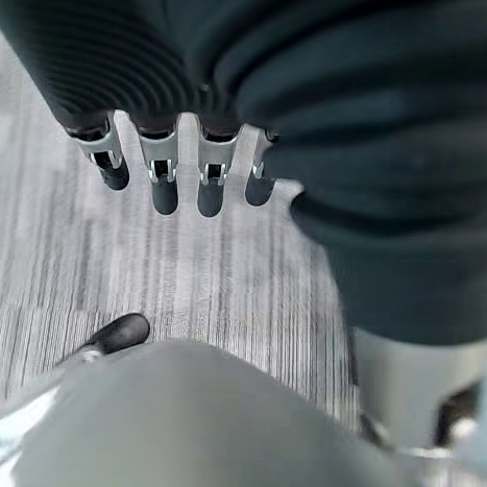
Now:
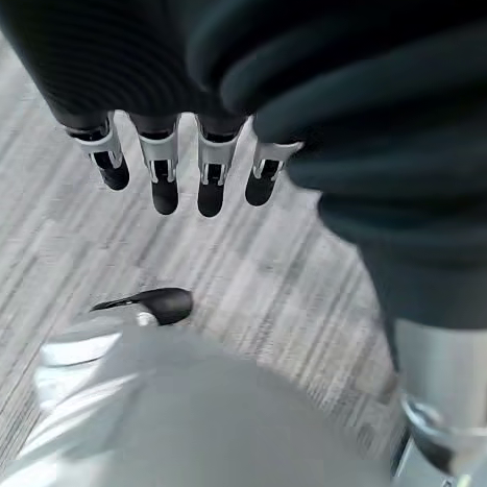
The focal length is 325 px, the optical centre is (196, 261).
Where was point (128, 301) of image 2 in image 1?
[84, 347]
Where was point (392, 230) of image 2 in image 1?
on the gripper
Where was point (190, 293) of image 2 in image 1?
[141, 314]
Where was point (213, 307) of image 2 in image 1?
[167, 316]
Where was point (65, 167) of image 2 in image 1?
out of view
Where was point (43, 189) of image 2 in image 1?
out of view
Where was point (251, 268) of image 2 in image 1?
[187, 266]
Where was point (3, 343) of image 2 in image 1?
out of view
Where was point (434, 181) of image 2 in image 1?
on the gripper
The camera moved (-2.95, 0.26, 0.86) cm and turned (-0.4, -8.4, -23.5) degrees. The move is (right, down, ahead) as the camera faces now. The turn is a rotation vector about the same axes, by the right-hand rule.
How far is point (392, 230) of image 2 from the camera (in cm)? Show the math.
Same point in image 1: it moves with the camera, so can't triangulate
Depth ≈ 6.7 cm
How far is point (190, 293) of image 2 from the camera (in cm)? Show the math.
Same point in image 1: (141, 314)
Lens distortion: small
With the camera's turn undone = (141, 314) rotated by (0.4, 8.4, 23.5) degrees = (172, 295)
Disparity in x = 172 − 190 = -18 px
Pixels from centre = 172 − 196 = -24 px
Depth = (focal length × move right − pixels from centre × move ahead) / disparity = (325 × (-2.95) − (-24) × 0.86) / (-18) = (-958.75 − (-20.64)) / (-18) = -938.11 / (-18) = 52.1 cm
